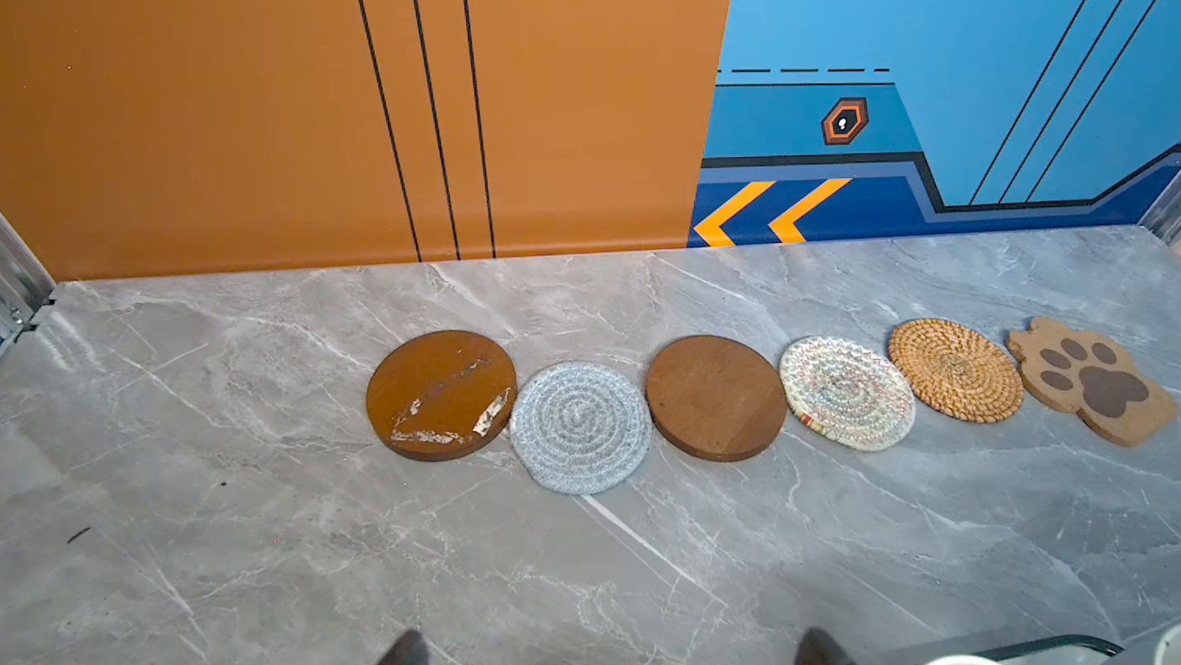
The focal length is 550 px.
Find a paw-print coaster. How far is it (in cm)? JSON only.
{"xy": [1081, 375], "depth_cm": 46.8}
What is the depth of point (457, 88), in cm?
44.8
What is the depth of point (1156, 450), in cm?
43.1
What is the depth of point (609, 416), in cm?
41.2
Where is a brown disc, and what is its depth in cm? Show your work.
Pixel: (445, 386)
Edges: (371, 422), (514, 368)
Span in pixels = sqrt((514 - 371)^2 + (422 - 368)^2) = 153 px
Real span: about 10.7 cm
Depth = focal length * real span / span in pixels = 550 * 10.7 / 153 = 38.5 cm
